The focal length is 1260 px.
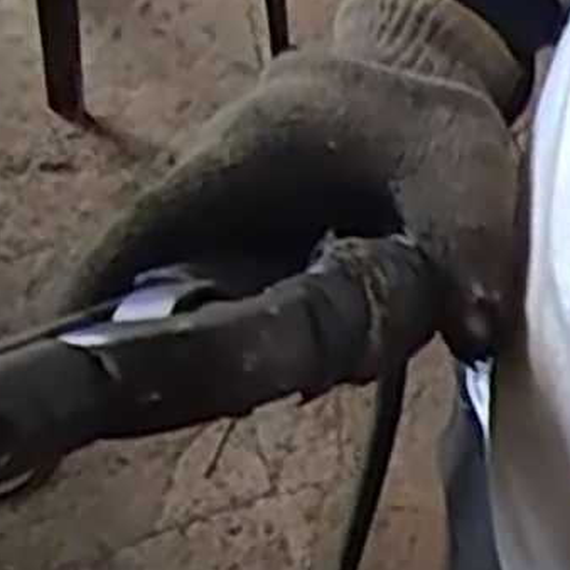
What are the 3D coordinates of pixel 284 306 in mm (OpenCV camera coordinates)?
(0, 5, 295)

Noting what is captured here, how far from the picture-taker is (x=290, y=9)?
1.695 meters

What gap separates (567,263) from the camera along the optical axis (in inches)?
12.12

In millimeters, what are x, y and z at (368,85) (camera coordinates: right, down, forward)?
(25, -60, 374)

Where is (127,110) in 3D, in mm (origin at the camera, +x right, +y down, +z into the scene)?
(-200, -222, 1608)

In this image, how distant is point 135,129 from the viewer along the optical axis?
5.242 ft

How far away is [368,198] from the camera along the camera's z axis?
1.188 feet

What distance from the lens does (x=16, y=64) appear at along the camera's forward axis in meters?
1.614

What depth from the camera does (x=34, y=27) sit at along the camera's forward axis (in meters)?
1.631

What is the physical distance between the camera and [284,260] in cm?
35.8

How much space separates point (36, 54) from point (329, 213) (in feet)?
4.369

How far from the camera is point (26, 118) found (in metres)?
1.591

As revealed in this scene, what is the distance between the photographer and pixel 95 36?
1.658m
